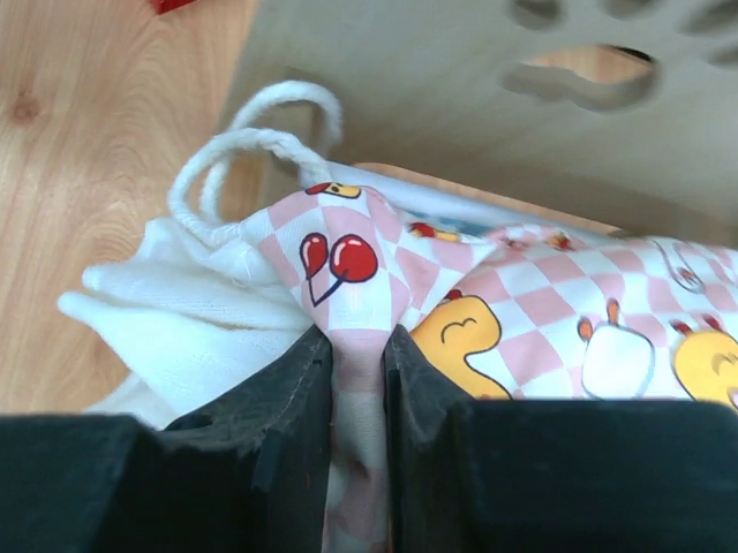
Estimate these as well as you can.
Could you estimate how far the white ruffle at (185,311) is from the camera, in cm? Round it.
16 cm
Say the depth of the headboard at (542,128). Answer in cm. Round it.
20 cm
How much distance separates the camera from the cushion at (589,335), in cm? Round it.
16 cm
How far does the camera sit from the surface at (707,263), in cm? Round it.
23 cm
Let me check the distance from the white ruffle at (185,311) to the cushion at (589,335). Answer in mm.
132 mm
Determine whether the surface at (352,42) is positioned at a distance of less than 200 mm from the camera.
yes
